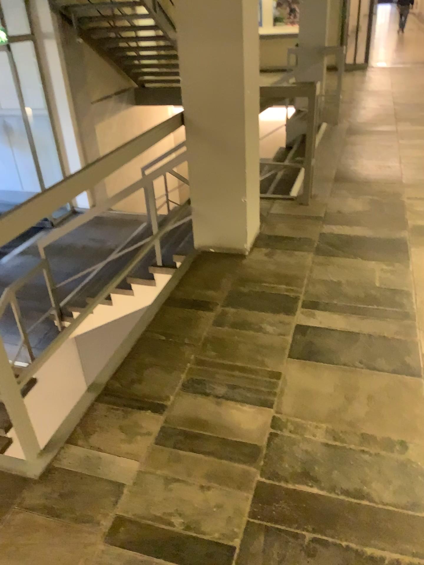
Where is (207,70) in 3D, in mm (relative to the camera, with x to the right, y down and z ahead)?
(-19, -1139, 2594)

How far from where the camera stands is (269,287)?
2750 mm

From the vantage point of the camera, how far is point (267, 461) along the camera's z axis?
66.7 inches

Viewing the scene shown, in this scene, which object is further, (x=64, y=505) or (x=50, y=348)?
(x=50, y=348)

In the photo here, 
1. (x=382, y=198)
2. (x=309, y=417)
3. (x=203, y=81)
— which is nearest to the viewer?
(x=309, y=417)

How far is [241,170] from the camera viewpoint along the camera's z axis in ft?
9.32

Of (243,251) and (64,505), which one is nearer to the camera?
(64,505)

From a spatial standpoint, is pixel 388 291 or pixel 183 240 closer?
pixel 388 291

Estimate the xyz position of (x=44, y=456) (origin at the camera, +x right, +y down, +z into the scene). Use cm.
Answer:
(-62, 67, 175)

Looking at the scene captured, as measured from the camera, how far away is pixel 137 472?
1692 millimetres

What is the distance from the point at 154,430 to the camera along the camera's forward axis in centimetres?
186

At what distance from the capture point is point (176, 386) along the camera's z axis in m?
2.06

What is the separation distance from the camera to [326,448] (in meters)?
1.73

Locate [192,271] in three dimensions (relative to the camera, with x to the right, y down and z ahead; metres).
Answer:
(-0.12, -0.03, 2.95)

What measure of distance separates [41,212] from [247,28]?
1.59 m

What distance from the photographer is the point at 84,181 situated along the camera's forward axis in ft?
6.24

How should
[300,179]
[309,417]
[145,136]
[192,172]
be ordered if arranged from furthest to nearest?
[300,179], [192,172], [145,136], [309,417]

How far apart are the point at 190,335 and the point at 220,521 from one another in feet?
3.29

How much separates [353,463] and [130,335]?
3.99ft

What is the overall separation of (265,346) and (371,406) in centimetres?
57

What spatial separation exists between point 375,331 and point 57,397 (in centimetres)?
153

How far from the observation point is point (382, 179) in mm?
4258

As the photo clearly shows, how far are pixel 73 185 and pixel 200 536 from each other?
4.37 ft
